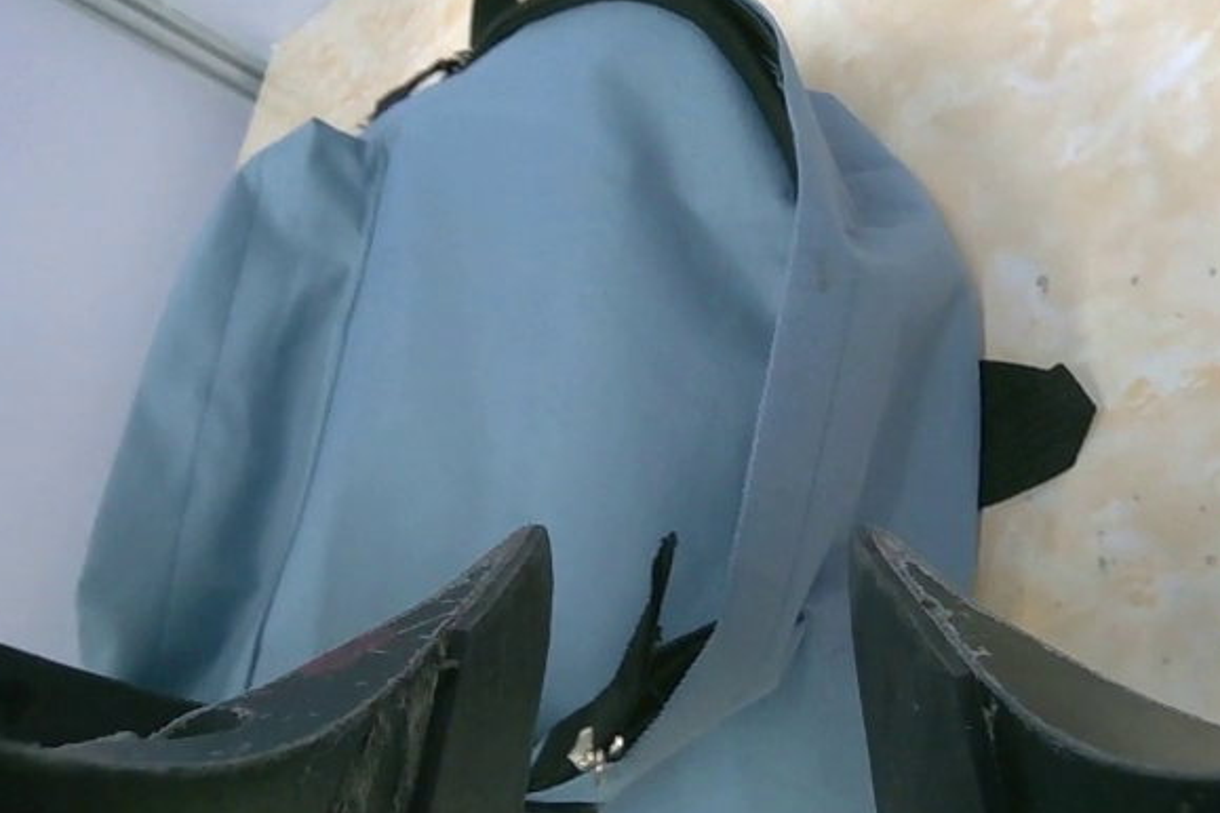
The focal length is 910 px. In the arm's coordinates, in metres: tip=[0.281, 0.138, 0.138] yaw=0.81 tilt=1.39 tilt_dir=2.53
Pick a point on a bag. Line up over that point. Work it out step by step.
Bag: at (578, 306)
Spot straight below the gripper: (1015, 666)
Error right in the image: about -0.069 m
Error up in the image: about 0.090 m
Image right, in the arm's axes = (cos(yaw), sin(yaw)) = (cos(0.81), sin(0.81)) = (0.689, 0.724)
Image up, in the arm's axes = (-sin(yaw), cos(yaw)) = (-0.724, 0.689)
Move = error right * image right + error up * image up = -0.069 * (0.689, 0.724) + 0.090 * (-0.724, 0.689) = (-0.113, 0.012) m
New position = tip + move = (0.281, 0.138) + (-0.113, 0.012) = (0.168, 0.150) m
Length of the move = sqrt((-0.113)^2 + 0.012^2) = 0.114 m
Lined up already (within 0.02 m)? 0.114 >= 0.02, so no
